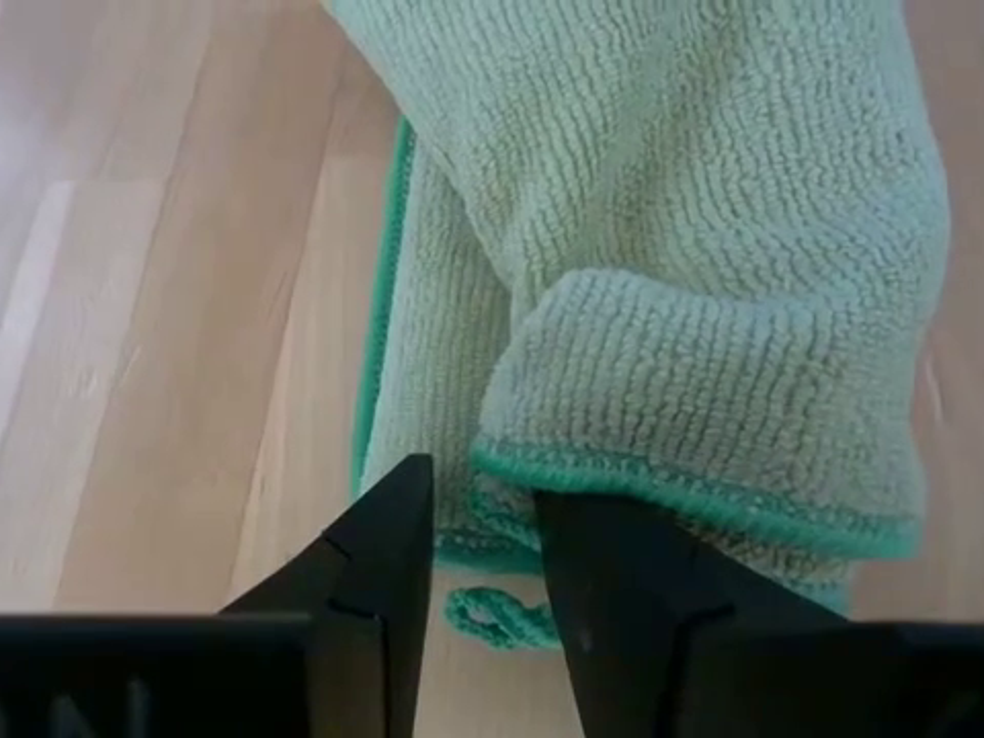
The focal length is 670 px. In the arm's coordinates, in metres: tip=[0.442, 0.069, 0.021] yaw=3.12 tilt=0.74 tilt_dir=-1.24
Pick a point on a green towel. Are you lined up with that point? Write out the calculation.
Green towel: pixel (665, 242)
Where the gripper would land if it went straight down: (489, 491)
Error right in the image ≈ 0.031 m
Error up in the image ≈ 0.035 m
Image right, in the arm's axes = (cos(yaw), sin(yaw)) = (cos(3.12), sin(3.12)) = (-1.000, 0.022)
Image up, in the arm's axes = (-sin(yaw), cos(yaw)) = (-0.022, -1.000)
Move = error right × image right + error up × image up = 0.031 × (-1.000, 0.022) + 0.035 × (-0.022, -1.000) = (-0.032, -0.034) m
Goal = tip + move = (0.442, 0.069) + (-0.032, -0.034) = (0.410, 0.035) m
Distance to move = √((-0.032)² + (-0.034)²) = 0.047 m
Lined up (within 0.02 m)? 0.047 ≥ 0.02, so no
